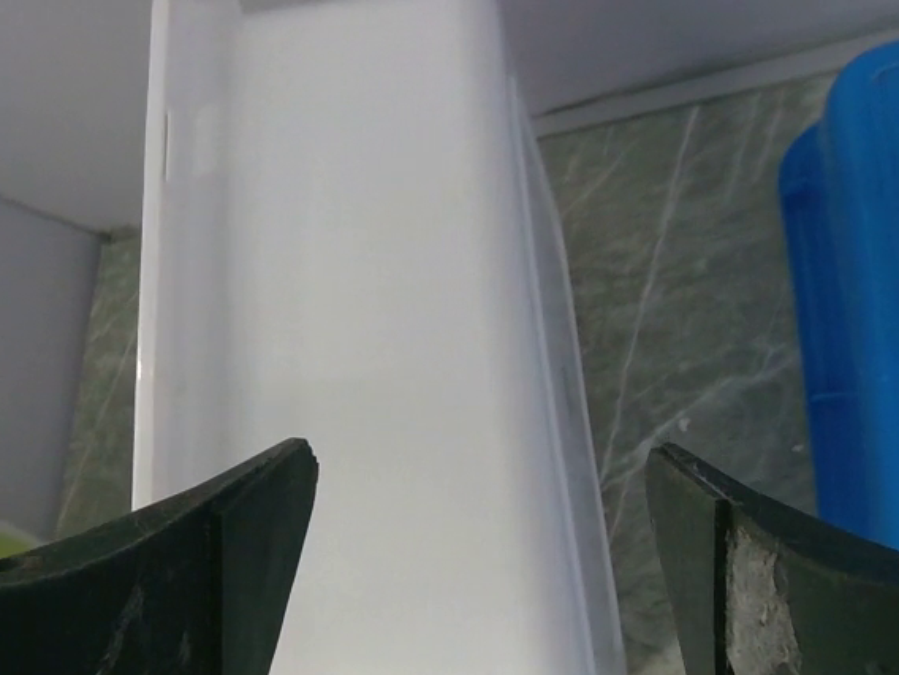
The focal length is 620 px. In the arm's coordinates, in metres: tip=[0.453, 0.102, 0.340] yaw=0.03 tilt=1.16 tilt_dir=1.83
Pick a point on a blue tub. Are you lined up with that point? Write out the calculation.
Blue tub: at (891, 181)
Going straight down, the gripper lands at: (715, 494)
Offset right in the picture ≈ 0.114 m
Offset up in the picture ≈ 0.144 m
Picture right, in the arm's axes = (cos(yaw), sin(yaw)) = (cos(0.03), sin(0.03)) = (1.000, 0.030)
Picture up, in the arm's axes = (-sin(yaw), cos(yaw)) = (-0.030, 1.000)
Move = offset right · picture right + offset up · picture up = 0.114 · (1.000, 0.030) + 0.144 · (-0.030, 1.000) = (0.110, 0.147) m
Goal = tip + move = (0.453, 0.102) + (0.110, 0.147) = (0.563, 0.249) m
Distance to move = √(0.110² + 0.147²) = 0.184 m
Lined up (within 0.02 m)? 0.184 ≥ 0.02, so no
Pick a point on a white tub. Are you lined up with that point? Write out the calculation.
White tub: at (356, 286)
Going straight down, the gripper lands at: (715, 494)
Offset right in the picture ≈ -0.089 m
Offset up in the picture ≈ 0.073 m
Picture right, in the arm's axes = (cos(yaw), sin(yaw)) = (cos(0.03), sin(0.03)) = (1.000, 0.030)
Picture up, in the arm's axes = (-sin(yaw), cos(yaw)) = (-0.030, 1.000)
Move = offset right · picture right + offset up · picture up = -0.089 · (1.000, 0.030) + 0.073 · (-0.030, 1.000) = (-0.091, 0.070) m
Goal = tip + move = (0.453, 0.102) + (-0.091, 0.070) = (0.362, 0.172) m
Distance to move = √((-0.091)² + 0.070²) = 0.115 m
Lined up (within 0.02 m)? 0.115 ≥ 0.02, so no
